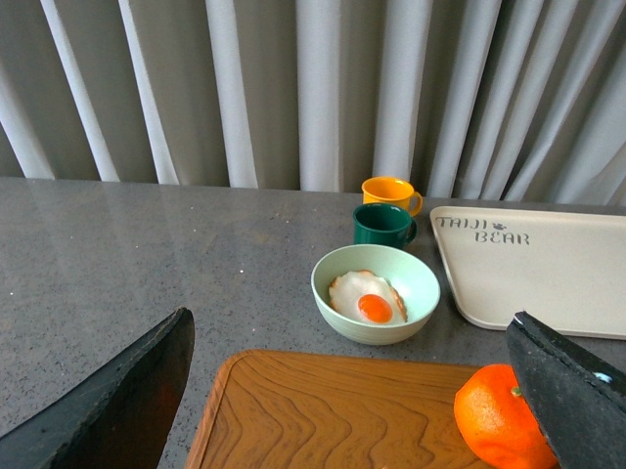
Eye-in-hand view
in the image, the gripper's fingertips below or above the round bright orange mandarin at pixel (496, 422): above
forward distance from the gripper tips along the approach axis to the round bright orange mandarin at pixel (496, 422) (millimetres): 90
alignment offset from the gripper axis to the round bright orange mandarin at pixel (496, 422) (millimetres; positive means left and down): -117, 172
